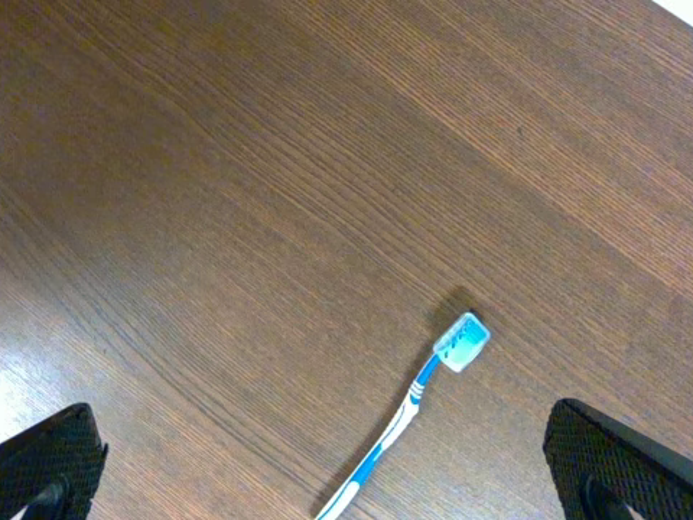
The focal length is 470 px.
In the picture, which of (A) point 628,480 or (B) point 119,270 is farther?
(B) point 119,270

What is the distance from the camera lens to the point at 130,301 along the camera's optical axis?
0.342 meters

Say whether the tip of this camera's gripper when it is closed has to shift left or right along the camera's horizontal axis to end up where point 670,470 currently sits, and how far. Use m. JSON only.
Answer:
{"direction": "right", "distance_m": 0.049}

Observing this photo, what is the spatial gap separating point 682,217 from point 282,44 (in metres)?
0.305

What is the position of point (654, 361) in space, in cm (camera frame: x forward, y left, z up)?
(32.7, -21.1, -7.0)

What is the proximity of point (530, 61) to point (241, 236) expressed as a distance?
0.238 meters

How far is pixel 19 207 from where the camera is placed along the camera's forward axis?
346 millimetres

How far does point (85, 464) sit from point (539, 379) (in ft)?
1.008

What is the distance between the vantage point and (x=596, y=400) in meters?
0.328

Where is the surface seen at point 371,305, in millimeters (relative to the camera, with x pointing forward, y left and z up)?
(335, -18, -32)

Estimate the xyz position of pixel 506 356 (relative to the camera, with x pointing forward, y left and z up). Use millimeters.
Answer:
(331, -111, -67)

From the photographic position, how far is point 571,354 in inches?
12.96

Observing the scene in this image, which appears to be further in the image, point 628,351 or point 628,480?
point 628,351

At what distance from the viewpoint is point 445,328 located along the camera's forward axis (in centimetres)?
33.3

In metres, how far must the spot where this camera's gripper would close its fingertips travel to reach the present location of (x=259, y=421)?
0.263

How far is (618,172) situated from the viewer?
32.9cm

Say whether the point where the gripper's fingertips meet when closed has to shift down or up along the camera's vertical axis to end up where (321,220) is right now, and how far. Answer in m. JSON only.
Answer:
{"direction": "up", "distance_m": 0.062}

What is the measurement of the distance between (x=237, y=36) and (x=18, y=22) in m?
0.173

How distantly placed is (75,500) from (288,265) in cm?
25.7

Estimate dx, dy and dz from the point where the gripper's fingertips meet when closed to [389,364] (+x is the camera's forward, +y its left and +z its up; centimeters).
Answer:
(23.9, -3.4, -4.0)

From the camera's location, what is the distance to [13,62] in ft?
1.138

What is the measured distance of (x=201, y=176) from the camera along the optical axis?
34.1 centimetres

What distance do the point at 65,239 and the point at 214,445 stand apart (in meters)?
0.191

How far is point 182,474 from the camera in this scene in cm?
34.0

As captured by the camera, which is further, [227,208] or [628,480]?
[227,208]
